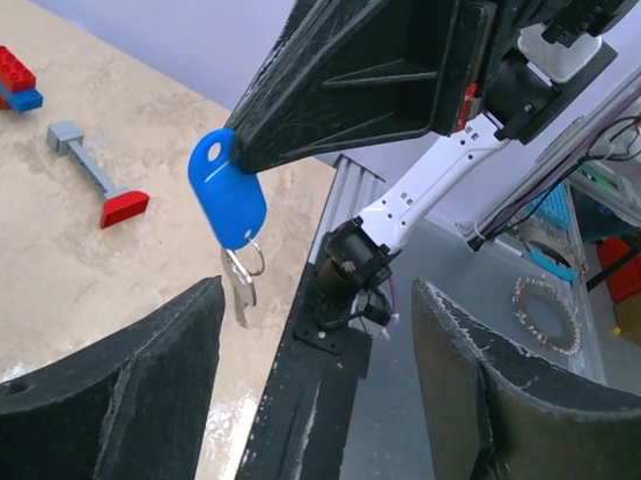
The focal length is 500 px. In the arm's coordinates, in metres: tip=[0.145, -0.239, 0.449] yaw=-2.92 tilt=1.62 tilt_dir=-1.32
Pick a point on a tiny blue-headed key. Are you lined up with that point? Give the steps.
Tiny blue-headed key: pixel (228, 187)
Where the gripper would land, going straight down: below the image
Offset right in the image ≈ -0.031 m
Offset up in the image ≈ 0.029 m
Image right, in the arm's axes = (cos(yaw), sin(yaw)) = (cos(-2.92), sin(-2.92)) = (-0.976, -0.220)
Image up, in the arm's axes = (-sin(yaw), cos(yaw)) = (0.220, -0.976)
Move = offset right * image right + offset up * image up = -0.031 * (-0.976, -0.220) + 0.029 * (0.220, -0.976) = (0.037, -0.021) m
Target = tip + move = (0.145, -0.239) + (0.037, -0.021) = (0.182, -0.260) m
Length of the move = sqrt(0.037^2 + (-0.021)^2) = 0.043 m
Lined up (within 0.02 m)? 0.043 >= 0.02, so no
